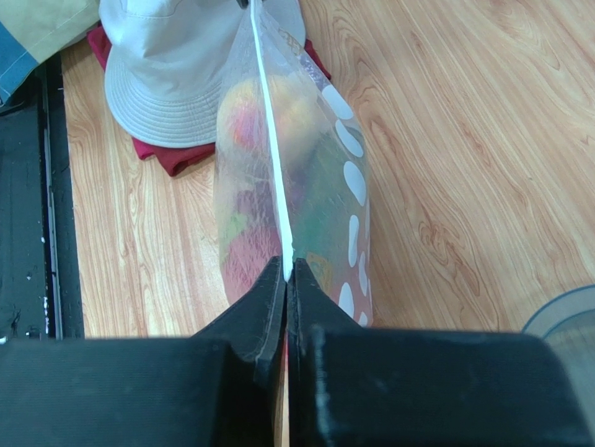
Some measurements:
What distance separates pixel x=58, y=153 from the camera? 50.4 cm
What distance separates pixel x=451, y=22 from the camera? 46.3 cm
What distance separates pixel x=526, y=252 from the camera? 36.3 cm
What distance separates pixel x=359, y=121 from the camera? 43.8 cm
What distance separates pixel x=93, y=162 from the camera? 48.1 cm
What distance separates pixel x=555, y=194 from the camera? 37.7 cm
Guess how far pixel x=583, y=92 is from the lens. 40.7 cm
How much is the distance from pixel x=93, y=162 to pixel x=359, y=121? 32.4 cm
